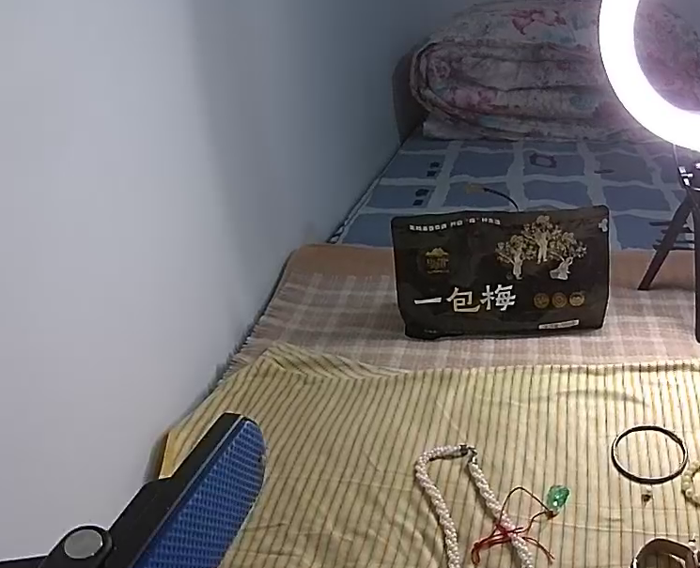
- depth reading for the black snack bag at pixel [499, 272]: 61.6 centimeters
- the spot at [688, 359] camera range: 54.5 centimeters
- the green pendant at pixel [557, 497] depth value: 43.7 centimeters
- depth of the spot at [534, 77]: 123.4 centimeters
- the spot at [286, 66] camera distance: 78.5 centimeters
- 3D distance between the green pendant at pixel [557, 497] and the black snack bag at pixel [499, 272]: 26.3 centimeters
